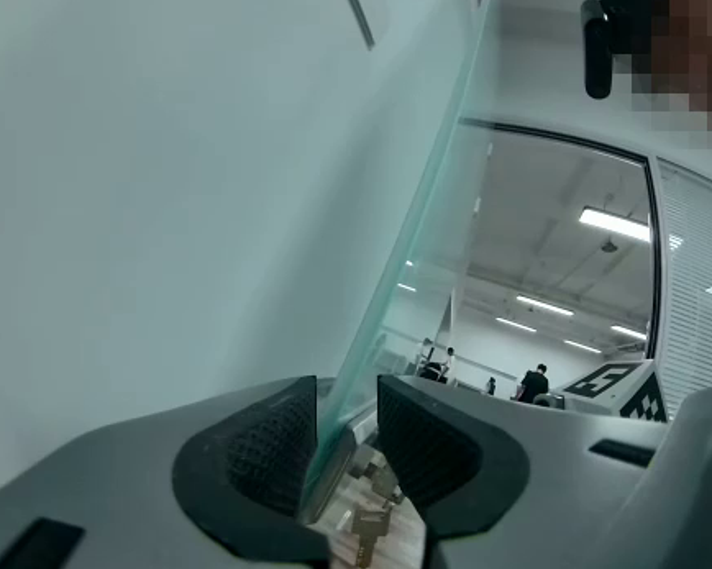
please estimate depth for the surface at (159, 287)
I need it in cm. 14.6 cm
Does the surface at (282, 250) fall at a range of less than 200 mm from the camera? no
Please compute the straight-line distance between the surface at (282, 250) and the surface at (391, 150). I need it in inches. 9.8 in
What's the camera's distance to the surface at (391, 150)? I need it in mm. 355 mm
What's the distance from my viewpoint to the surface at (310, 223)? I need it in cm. 26.1 cm
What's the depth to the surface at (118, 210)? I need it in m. 0.106 m
